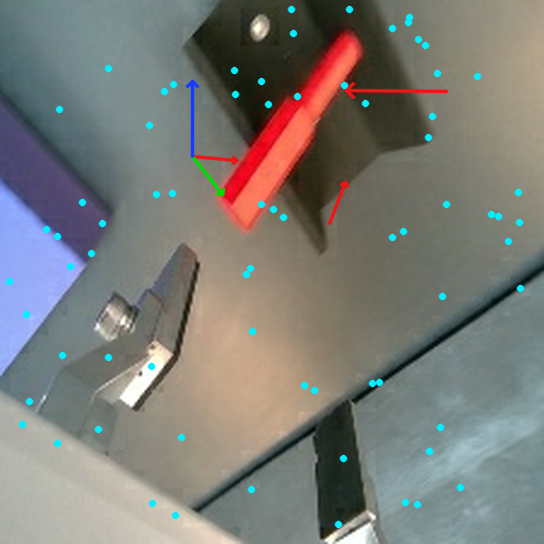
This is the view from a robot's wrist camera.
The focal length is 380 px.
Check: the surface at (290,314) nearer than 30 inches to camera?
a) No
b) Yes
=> b) Yes
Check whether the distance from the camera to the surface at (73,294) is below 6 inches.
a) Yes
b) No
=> b) No
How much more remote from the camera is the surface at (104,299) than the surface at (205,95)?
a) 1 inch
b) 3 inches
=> b) 3 inches
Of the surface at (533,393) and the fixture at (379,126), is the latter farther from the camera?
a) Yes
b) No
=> b) No
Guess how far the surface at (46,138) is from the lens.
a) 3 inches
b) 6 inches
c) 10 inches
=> c) 10 inches
